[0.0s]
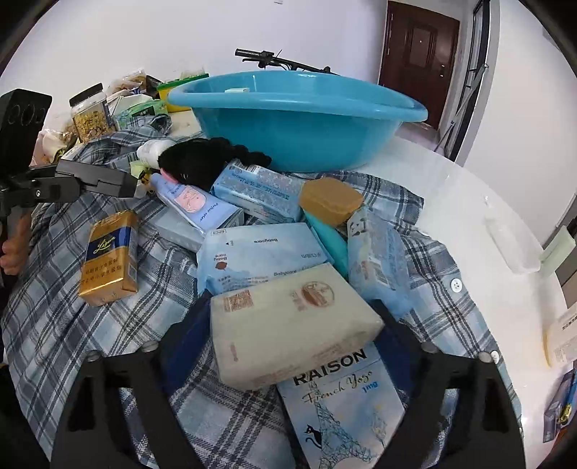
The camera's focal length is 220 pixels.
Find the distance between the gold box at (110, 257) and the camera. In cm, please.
I'd say 13.4 centimetres.
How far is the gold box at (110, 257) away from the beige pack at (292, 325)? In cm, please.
About 15.0 centimetres.
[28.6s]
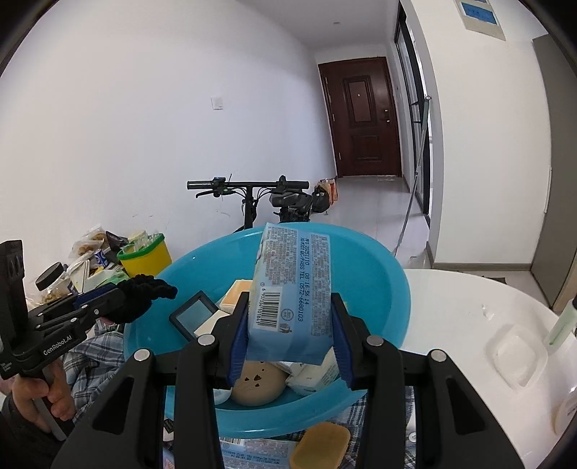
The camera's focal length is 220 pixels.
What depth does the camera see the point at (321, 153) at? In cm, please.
I'd say 302.0 centimetres.
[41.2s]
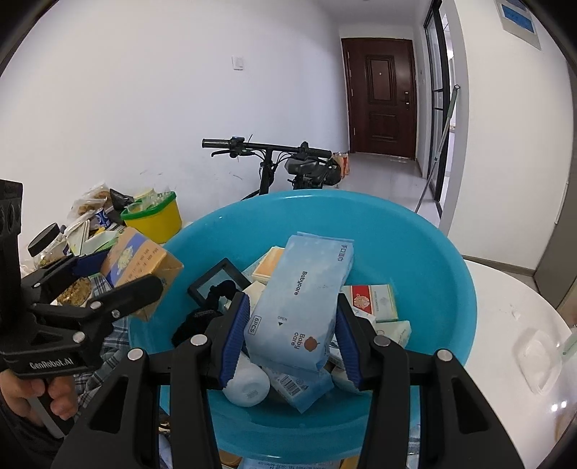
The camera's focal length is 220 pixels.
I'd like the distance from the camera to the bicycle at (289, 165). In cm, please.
It's 116.3 centimetres away.
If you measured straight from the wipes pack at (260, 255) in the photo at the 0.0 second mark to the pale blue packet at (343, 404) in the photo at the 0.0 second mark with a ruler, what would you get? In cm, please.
It's about 9.4 centimetres.
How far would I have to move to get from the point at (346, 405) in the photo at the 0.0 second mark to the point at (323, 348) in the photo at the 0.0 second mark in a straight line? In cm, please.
Straight line: 3.7 centimetres.
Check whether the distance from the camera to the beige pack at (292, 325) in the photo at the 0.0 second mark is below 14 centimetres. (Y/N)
Y.
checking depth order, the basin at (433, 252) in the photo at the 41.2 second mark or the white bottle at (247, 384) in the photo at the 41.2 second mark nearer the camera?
The white bottle sits closer.
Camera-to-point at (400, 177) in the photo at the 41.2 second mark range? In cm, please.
Maybe 270.5 centimetres.
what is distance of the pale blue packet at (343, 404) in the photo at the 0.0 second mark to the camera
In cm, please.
That's 8.3 centimetres.
